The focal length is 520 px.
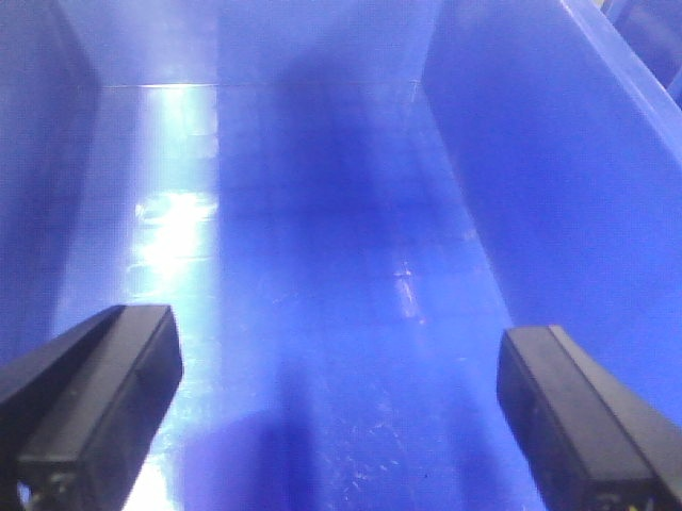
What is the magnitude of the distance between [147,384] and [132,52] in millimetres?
395

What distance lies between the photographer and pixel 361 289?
1.113 feet

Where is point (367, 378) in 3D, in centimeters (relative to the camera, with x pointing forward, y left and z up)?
(30.0, -2.3, -8.3)

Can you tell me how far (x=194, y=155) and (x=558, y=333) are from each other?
0.34 m

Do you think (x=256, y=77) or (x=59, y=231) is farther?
(x=256, y=77)

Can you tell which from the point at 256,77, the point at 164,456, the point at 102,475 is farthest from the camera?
the point at 256,77

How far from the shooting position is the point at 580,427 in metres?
0.08

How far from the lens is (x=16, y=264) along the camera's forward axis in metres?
0.33

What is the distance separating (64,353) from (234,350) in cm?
22.1

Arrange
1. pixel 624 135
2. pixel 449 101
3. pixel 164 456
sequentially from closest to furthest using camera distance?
pixel 624 135, pixel 164 456, pixel 449 101

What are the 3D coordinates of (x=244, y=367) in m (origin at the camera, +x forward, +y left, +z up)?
(0.298, 0.047, -0.077)

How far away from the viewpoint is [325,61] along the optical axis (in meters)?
0.45

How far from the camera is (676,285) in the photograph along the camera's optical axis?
212 mm

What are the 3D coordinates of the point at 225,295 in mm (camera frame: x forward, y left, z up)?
(328, 64, -39)

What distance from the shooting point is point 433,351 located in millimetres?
312

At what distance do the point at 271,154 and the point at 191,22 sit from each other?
12.2 cm

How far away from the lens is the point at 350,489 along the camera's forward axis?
262mm

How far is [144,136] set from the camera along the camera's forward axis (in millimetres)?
407

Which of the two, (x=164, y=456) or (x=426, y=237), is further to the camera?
(x=426, y=237)

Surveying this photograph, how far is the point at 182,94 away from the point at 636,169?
0.35 m

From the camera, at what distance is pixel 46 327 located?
12.23 inches

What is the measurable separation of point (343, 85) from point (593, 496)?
1.417ft

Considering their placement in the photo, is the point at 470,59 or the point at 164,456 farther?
the point at 470,59
